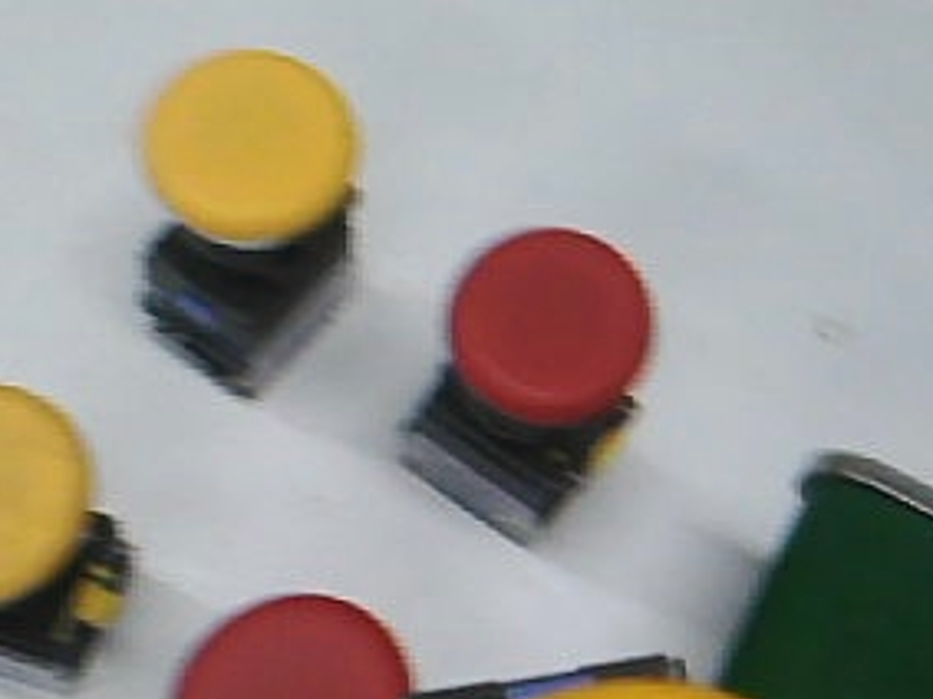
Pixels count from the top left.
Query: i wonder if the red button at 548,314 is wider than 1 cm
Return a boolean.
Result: True
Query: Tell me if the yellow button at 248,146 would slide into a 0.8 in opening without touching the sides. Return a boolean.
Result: False
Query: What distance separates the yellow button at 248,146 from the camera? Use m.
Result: That's 0.28 m.
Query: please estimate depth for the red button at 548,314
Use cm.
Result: Estimated at 28 cm.
